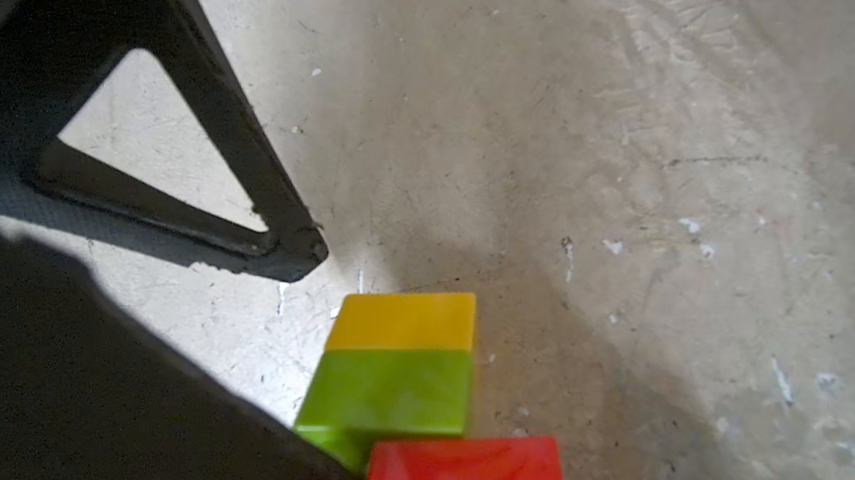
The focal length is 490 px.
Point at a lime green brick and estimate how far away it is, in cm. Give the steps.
Location: (376, 396)
Endpoints: (300, 410), (467, 411)
Size in the image = sqrt((467 - 300)**2 + (411 - 410)**2) = 167 px
Actual size ~ 3.1 cm
Distance from the camera = focal length * actual size / size in the image = 490 * 3.1 / 167 = 9.1 cm
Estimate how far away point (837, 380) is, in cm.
11.5
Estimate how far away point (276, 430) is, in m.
0.07
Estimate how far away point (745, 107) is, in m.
0.13
